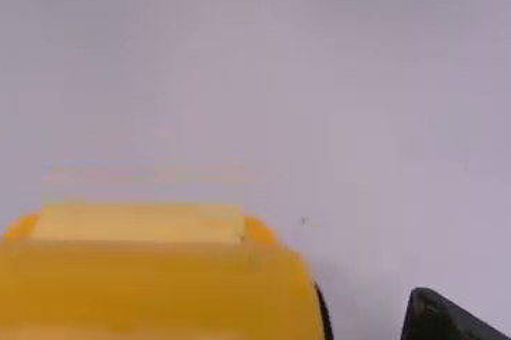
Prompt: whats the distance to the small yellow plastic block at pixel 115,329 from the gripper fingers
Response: 35 millimetres

